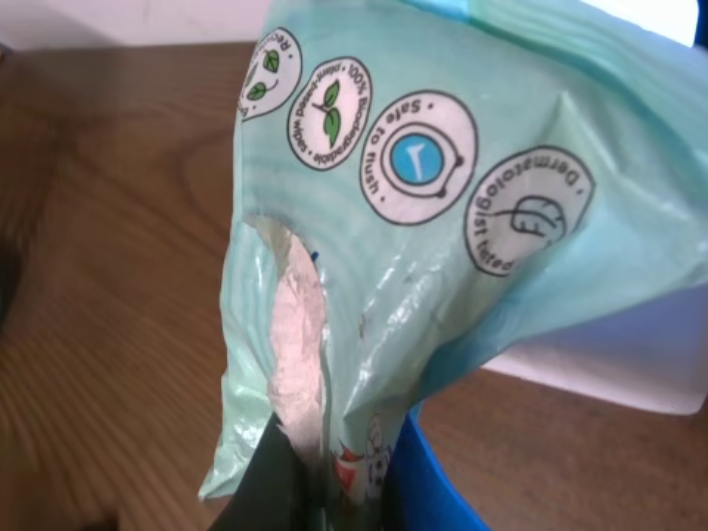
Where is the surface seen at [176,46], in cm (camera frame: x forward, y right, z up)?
(40.8, -15.6, 19.2)

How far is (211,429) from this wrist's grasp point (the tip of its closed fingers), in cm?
19.5

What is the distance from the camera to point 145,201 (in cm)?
36.3

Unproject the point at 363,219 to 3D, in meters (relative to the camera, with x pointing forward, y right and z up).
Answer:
(0.075, 0.001, 0.007)

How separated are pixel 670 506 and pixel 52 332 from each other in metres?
0.42

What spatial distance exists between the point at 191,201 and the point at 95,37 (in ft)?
0.93

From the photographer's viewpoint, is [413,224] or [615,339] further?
[615,339]

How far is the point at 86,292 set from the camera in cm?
37.0

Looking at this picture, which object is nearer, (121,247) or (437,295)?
(437,295)

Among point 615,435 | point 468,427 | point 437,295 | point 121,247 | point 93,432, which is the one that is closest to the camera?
point 437,295

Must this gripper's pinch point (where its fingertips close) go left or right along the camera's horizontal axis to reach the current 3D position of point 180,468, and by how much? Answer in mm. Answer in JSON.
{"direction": "left", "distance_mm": 94}

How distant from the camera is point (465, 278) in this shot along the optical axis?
2.80 inches

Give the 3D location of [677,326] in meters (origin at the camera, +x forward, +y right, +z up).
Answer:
(0.167, 0.109, -0.021)

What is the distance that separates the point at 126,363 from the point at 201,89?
0.21 m

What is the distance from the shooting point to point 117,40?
458 mm

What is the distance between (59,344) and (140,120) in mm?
199

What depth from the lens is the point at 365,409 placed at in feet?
0.23

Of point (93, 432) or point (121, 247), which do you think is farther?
point (121, 247)

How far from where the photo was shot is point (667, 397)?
6.50 inches

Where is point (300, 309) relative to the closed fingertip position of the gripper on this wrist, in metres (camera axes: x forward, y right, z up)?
(-0.016, -0.003, 0.027)

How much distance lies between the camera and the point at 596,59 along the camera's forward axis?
0.08 m

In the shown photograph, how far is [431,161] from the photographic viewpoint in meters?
0.07

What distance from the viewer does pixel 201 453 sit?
26.5 cm

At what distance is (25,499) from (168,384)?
166 mm

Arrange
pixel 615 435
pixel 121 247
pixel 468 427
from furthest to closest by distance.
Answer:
1. pixel 121 247
2. pixel 468 427
3. pixel 615 435

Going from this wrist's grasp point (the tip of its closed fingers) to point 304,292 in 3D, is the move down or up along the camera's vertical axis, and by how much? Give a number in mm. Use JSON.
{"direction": "up", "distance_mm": 30}
